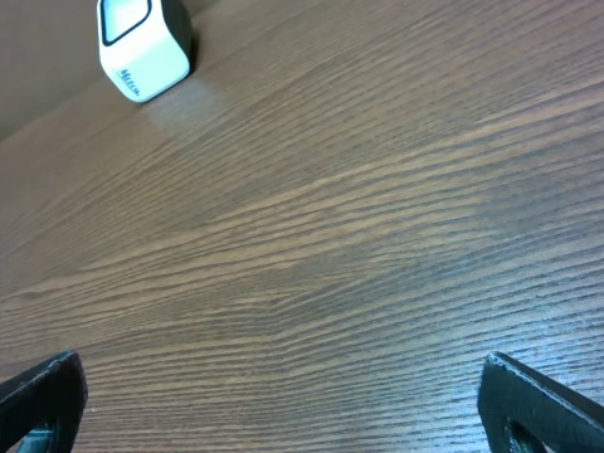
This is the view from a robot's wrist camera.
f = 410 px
- Judge whether point 468,45 lies more than 20 cm away from the camera. Yes or no?
- Yes
- Where along the depth axis is point 316,137, counting from the camera? Tell me briefly.
- About 27.3 cm.
- How far is point 585,183 from where the picture was taken? Answer in a sentence.
- The depth is 17.4 cm.
- Along the viewing direction, how far away is point 345,318? Answer in a sentence.
- I'd estimate 19.4 cm.
- Which of these is closer to the viewer: point 229,234 or point 135,234? Answer in a sentence.
- Point 229,234 sits closer.
- Depth estimate for point 554,330, please. Answer in a sentence.
- The depth is 15.2 cm.
